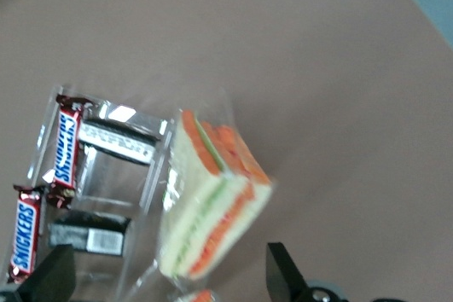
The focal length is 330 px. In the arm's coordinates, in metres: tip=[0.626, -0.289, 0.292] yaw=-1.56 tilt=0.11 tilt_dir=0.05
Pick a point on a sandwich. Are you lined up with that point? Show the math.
Sandwich: pixel (211, 197)
Going straight down, the gripper lands at: (181, 205)
Error right in the image ≈ 0.021 m
Error up in the image ≈ 0.010 m
Image right, in the arm's axes = (cos(yaw), sin(yaw)) = (cos(-1.56), sin(-1.56)) = (0.011, -1.000)
Image up, in the arm's axes = (-sin(yaw), cos(yaw)) = (1.000, 0.011)
Move = error right * image right + error up * image up = 0.021 * (0.011, -1.000) + 0.010 * (1.000, 0.011) = (0.010, -0.021) m
Target = tip + move = (0.626, -0.289) + (0.010, -0.021) = (0.636, -0.310) m
Length of the move = sqrt(0.010^2 + (-0.021)^2) = 0.023 m
Lined up (within 0.02 m)? 0.023 >= 0.02, so no
